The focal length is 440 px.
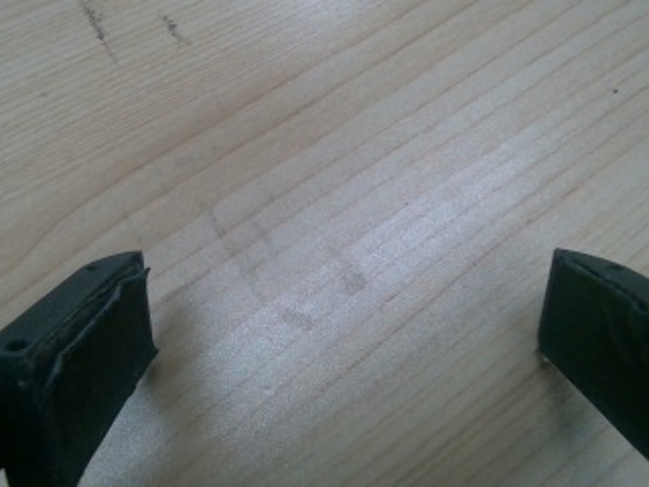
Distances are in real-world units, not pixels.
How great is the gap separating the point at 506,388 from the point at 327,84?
0.310 ft

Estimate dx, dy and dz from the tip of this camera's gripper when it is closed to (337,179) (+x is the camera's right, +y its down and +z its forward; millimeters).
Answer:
(1, -25, 6)

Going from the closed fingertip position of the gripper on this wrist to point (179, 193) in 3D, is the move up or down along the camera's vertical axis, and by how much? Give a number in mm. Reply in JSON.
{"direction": "up", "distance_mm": 21}

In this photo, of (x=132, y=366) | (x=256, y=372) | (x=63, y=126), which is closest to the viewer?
(x=132, y=366)

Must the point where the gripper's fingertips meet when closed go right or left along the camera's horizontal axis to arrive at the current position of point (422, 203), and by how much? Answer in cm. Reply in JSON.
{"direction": "right", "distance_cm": 2.3}

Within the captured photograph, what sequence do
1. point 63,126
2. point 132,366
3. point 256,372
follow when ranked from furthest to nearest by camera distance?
point 63,126 → point 256,372 → point 132,366

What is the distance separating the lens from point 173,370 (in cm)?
10.1

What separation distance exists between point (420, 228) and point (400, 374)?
0.04 m

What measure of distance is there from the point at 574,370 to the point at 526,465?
2.7 centimetres

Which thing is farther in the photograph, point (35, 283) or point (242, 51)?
point (242, 51)

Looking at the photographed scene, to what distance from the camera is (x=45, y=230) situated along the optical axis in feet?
0.37

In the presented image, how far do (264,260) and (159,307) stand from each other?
28mm

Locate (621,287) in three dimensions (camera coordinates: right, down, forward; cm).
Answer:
(4.7, 0.7, 7.3)

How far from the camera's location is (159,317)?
0.346 feet

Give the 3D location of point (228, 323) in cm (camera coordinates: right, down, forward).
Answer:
(-2.3, 1.9, 10.5)

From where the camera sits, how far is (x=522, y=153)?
12.4 centimetres

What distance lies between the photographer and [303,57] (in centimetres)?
13.5

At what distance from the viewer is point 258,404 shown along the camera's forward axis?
0.10m

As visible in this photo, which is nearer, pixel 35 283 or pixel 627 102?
pixel 35 283

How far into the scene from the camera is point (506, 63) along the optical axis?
135 millimetres

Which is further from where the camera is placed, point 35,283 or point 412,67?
point 412,67

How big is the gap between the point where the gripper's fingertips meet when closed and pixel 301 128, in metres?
0.04

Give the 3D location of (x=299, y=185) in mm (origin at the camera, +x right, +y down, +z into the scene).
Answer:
(-7, -16, 119)

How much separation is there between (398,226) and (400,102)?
39mm

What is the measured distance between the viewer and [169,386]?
3.93 inches

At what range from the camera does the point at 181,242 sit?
0.11 m

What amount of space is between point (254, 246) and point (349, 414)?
0.152 feet
